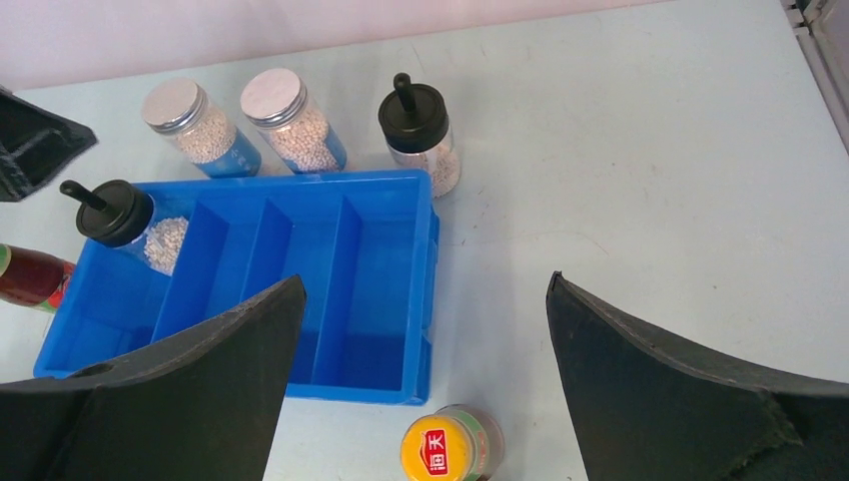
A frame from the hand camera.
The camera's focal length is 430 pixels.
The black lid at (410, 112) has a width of 6.7 centimetres.
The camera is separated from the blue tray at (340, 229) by 41.1 centimetres.
